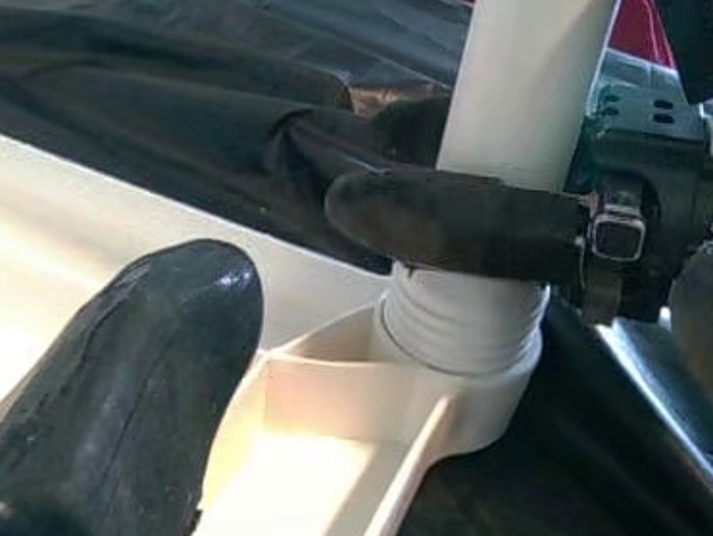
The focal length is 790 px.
**Question:** Please tell me the depth of the spot at pixel (583,127) as seen from the camera. A rough figure will do. Reply in plain English.
**Answer:** Along the camera's viewing axis, the spot at pixel (583,127) is 21 cm out.

**Question:** The spot at pixel (346,515): less than 12 cm from camera?
**Answer:** No

**Question:** What depth would a depth sensor at the camera report for the spot at pixel (663,181)? A rough figure will do. Reply in plain English.
**Answer:** The estimated depth of the spot at pixel (663,181) from the camera is 19 cm.

**Question:** The spot at pixel (216,47) and the spot at pixel (585,377): which is further from the camera? Reply in plain English.
**Answer:** Of the two, the spot at pixel (216,47) and the spot at pixel (585,377), the farther is the spot at pixel (216,47).

**Question:** Work out how far the spot at pixel (663,181) is from the spot at pixel (583,127). A rough figure will do. Reply in plain English.
**Answer:** The spot at pixel (663,181) and the spot at pixel (583,127) sit about 3 cm from each other.

**Question:** how about the spot at pixel (435,229), is it farther than 40 cm from the camera
**Answer:** No

**Question:** What's the depth of the spot at pixel (554,456) in this frame? A rough figure will do. Reply in plain English.
**Answer:** The photo places the spot at pixel (554,456) at a depth of 25 cm.

**Question:** How far from the spot at pixel (435,229) is the spot at pixel (216,47)? A rough figure will do. Reply in plain English.
**Answer:** The 3D distance between the spot at pixel (216,47) and the spot at pixel (435,229) comes to 27 cm.

